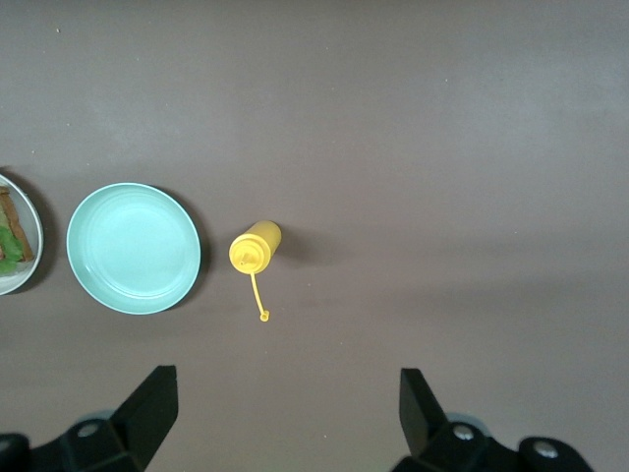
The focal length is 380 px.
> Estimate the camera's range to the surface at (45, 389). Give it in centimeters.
62.9
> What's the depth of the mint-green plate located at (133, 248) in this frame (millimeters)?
576
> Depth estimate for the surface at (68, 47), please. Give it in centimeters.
52.9
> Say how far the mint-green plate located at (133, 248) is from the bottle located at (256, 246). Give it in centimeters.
26.2
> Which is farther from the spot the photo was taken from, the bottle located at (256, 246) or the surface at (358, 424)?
surface at (358, 424)
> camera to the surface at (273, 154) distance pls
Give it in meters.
0.549
